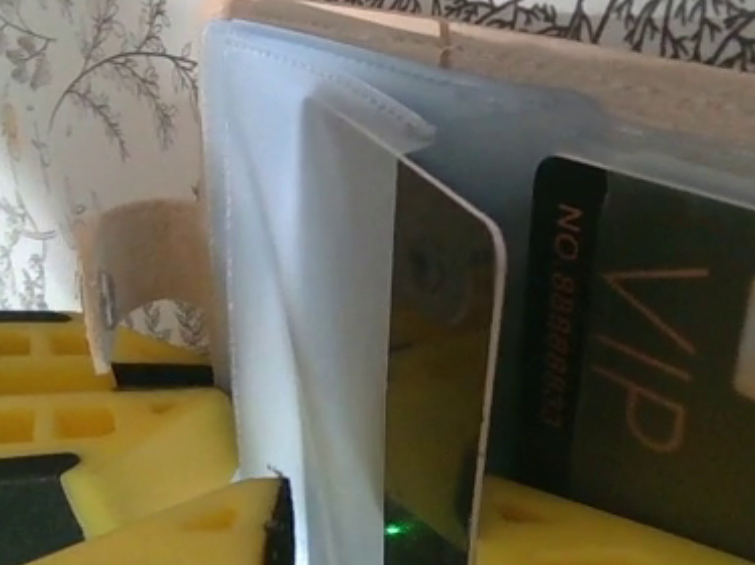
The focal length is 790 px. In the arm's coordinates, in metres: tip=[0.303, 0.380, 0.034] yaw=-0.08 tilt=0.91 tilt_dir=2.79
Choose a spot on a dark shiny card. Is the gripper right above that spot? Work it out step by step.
Dark shiny card: at (437, 374)
Going straight down, the gripper lands at: (401, 494)
Offset right in the picture ~ 0.005 m
Offset up in the picture ~ 0.017 m
Picture right, in the arm's axes = (cos(yaw), sin(yaw)) = (cos(-0.08), sin(-0.08)) = (0.997, -0.080)
Picture up, in the arm's axes = (-sin(yaw), cos(yaw)) = (0.080, 0.997)
Move = offset right * picture right + offset up * picture up = 0.005 * (0.997, -0.080) + 0.017 * (0.080, 0.997) = (0.006, 0.017) m
Target = tip + move = (0.303, 0.380) + (0.006, 0.017) = (0.309, 0.397) m
Distance to move = sqrt(0.006**2 + 0.017**2) = 0.018 m
Lined up (within 0.02 m)? 0.018 < 0.02, so yes
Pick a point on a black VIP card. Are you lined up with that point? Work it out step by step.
Black VIP card: at (715, 354)
Going straight down, the gripper lands at: (401, 494)
Offset right in the picture ~ 0.034 m
Offset up in the picture ~ 0.028 m
Picture right, in the arm's axes = (cos(yaw), sin(yaw)) = (cos(-0.08), sin(-0.08)) = (0.997, -0.080)
Picture up, in the arm's axes = (-sin(yaw), cos(yaw)) = (0.080, 0.997)
Move = offset right * picture right + offset up * picture up = 0.034 * (0.997, -0.080) + 0.028 * (0.080, 0.997) = (0.036, 0.025) m
Target = tip + move = (0.303, 0.380) + (0.036, 0.025) = (0.339, 0.405) m
Distance to move = sqrt(0.036**2 + 0.025**2) = 0.044 m
Lined up (within 0.02 m)? 0.044 >= 0.02, so no
